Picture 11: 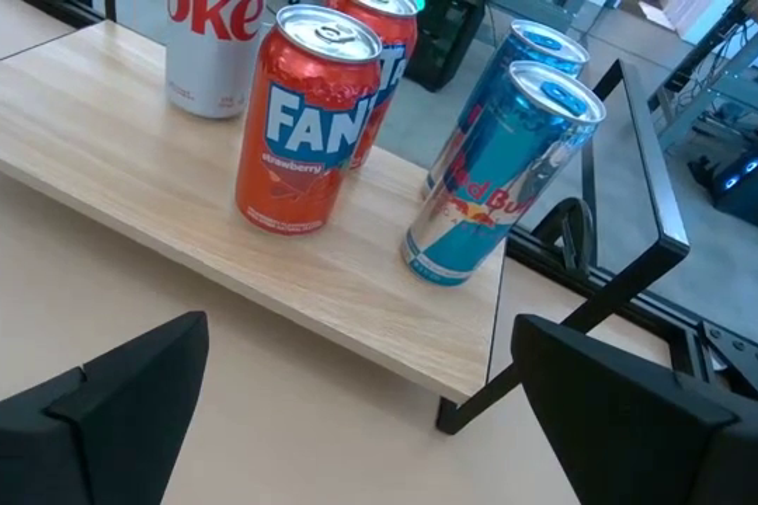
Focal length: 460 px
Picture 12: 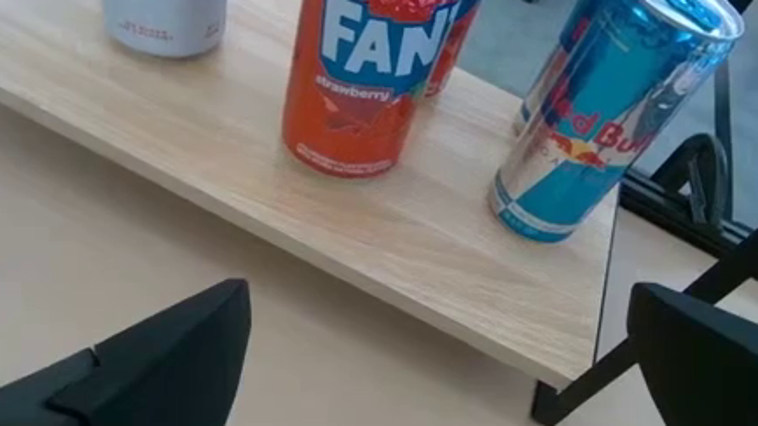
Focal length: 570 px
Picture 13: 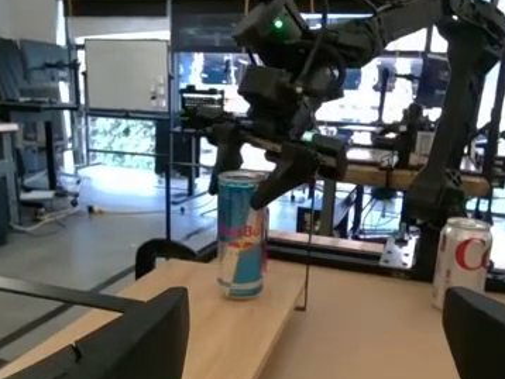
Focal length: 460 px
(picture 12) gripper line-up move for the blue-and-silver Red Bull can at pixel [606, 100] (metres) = 0.08 right, 0.01 up
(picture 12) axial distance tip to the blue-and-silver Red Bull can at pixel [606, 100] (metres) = 0.14
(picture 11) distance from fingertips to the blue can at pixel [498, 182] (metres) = 0.17
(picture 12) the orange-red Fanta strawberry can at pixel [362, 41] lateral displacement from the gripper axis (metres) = 0.02 left
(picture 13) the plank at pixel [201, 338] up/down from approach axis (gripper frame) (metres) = 0.19 down
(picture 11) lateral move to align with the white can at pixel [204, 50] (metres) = 0.09 left
